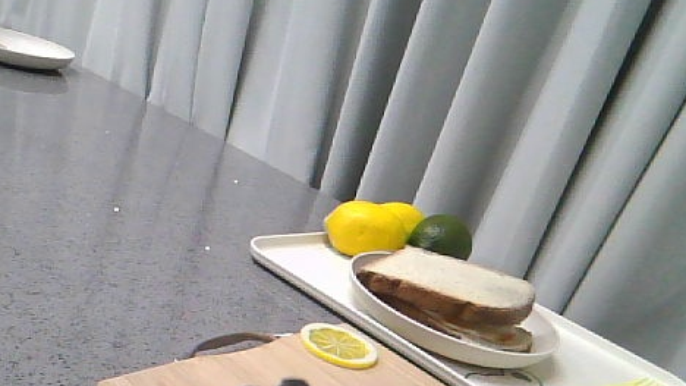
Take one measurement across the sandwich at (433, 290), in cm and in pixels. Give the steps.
Real size ≈ 13.8 cm
Edges: (364, 268), (523, 319)
Apparent size = sqrt((523 - 364)^2 + (319 - 268)^2) = 167 px
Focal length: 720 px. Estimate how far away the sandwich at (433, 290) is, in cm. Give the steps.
Depth = focal length * real size / apparent size = 720 * 13.8 / 167 = 59.5 cm
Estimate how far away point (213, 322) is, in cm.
55.3
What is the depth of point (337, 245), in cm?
77.6
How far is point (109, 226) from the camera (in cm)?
67.9
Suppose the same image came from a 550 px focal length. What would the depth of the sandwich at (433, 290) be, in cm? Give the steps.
Depth = focal length * real size / apparent size = 550 * 13.8 / 167 = 45.4 cm
